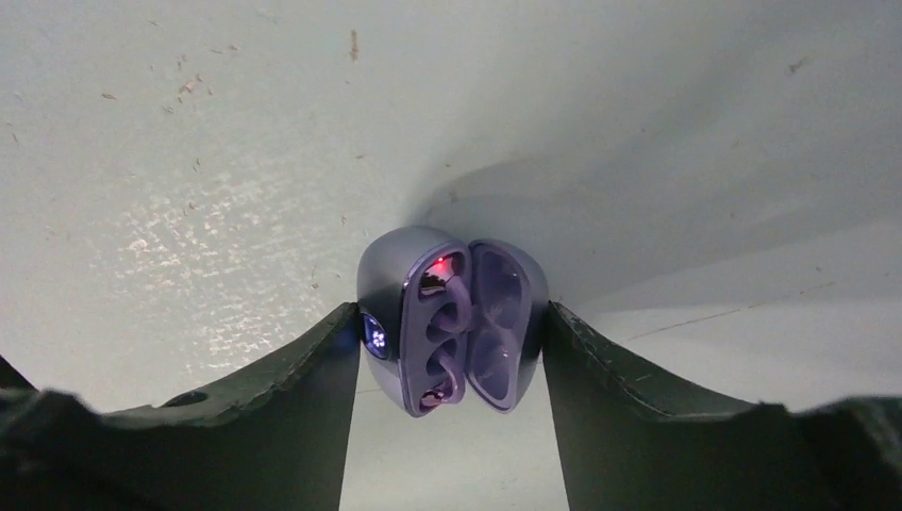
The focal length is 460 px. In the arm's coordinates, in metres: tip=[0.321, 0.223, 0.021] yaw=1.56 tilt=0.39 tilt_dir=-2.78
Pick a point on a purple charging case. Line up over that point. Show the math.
Purple charging case: at (452, 295)
Going straight down, the gripper lands at: (453, 310)
Gap right in the image: about 0.002 m
Gap up in the image: about 0.016 m
Image right, in the arm's axes = (cos(yaw), sin(yaw)) = (cos(1.56), sin(1.56)) = (0.011, 1.000)
Image up, in the arm's axes = (-sin(yaw), cos(yaw)) = (-1.000, 0.011)
Move = gap right * image right + gap up * image up = 0.002 * (0.011, 1.000) + 0.016 * (-1.000, 0.011) = (-0.016, 0.002) m
Goal = tip + move = (0.321, 0.223) + (-0.016, 0.002) = (0.305, 0.225) m
Distance to move = sqrt((-0.016)^2 + 0.002^2) = 0.016 m
Already lined up (within 0.02 m)? 0.016 < 0.02, so yes
